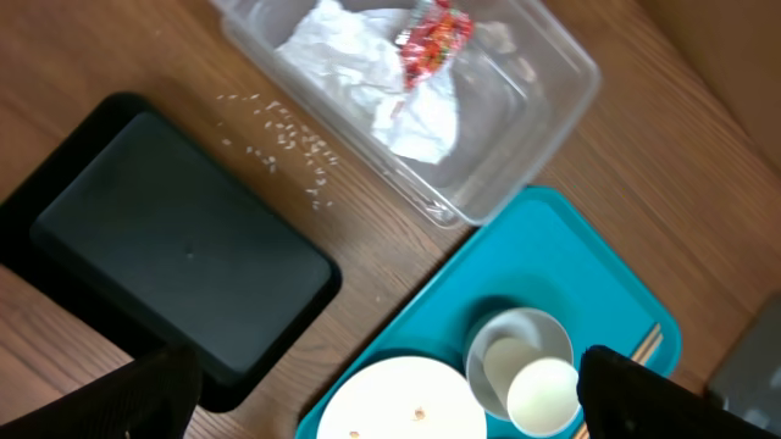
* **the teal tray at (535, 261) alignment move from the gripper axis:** 16.7 cm right, 17.4 cm down.
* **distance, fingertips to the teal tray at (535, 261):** 40.4 cm.
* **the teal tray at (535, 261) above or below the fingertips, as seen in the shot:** Above.
